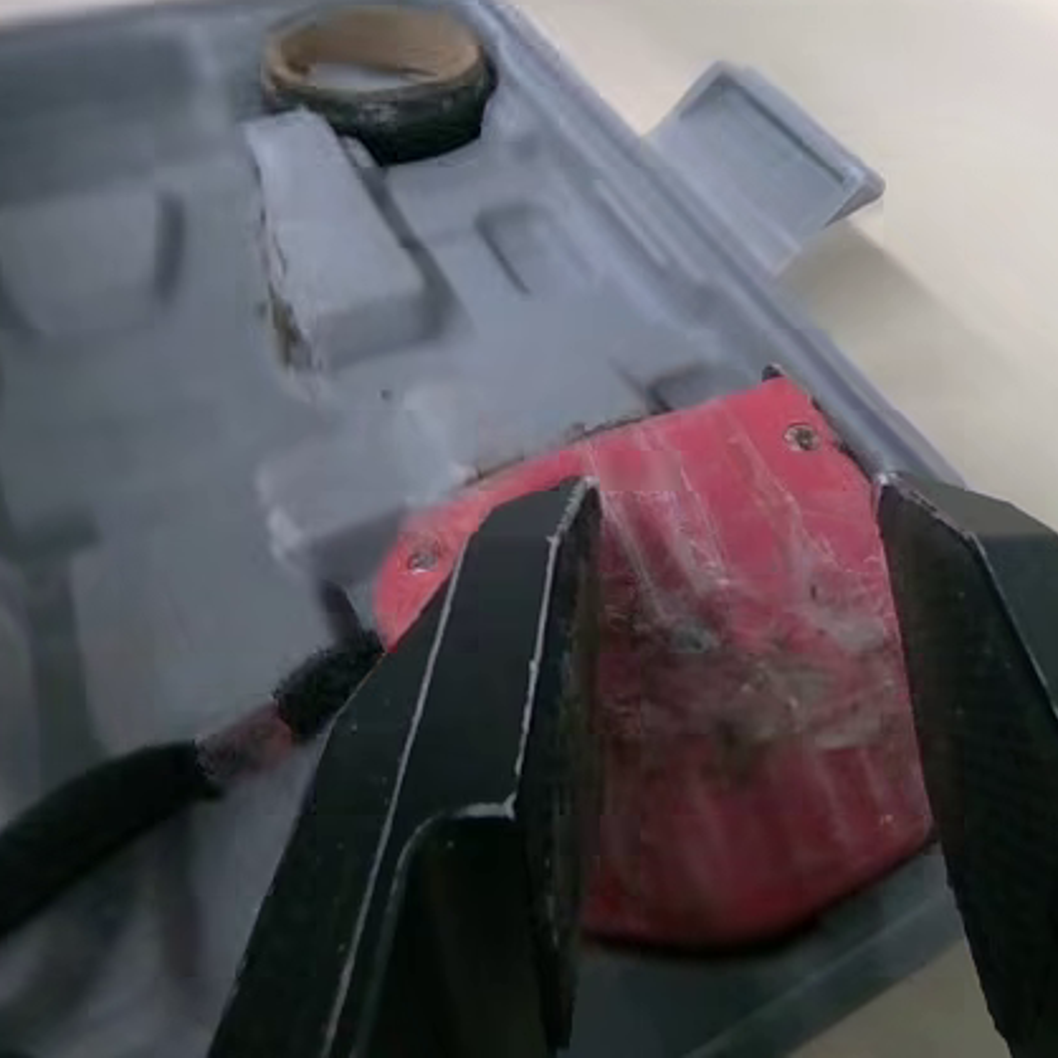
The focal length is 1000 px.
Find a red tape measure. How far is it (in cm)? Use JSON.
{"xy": [727, 656], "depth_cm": 9.7}
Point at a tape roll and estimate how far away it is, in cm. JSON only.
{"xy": [375, 69], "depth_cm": 17.6}
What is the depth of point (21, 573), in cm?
11.3
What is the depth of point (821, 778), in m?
0.091
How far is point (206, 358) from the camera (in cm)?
13.8
